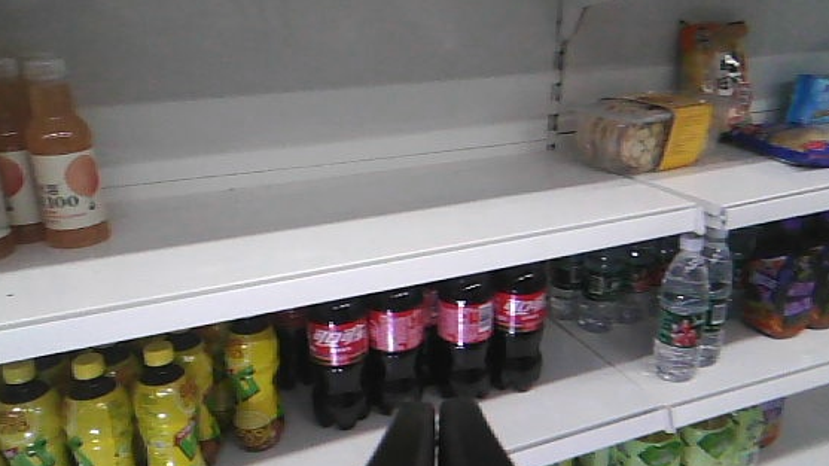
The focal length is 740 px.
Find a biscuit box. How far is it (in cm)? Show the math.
Pixel: (645, 131)
Edges: (578, 141), (711, 124)
Apparent size = sqrt((711 - 578)^2 + (141 - 124)^2) = 134 px
Actual size: about 18.5 cm
Depth = focal length * actual size / apparent size = 740 * 18.5 / 134 = 102.2 cm
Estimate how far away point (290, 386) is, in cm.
104.0
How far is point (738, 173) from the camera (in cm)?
105.8
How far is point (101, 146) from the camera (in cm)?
92.7
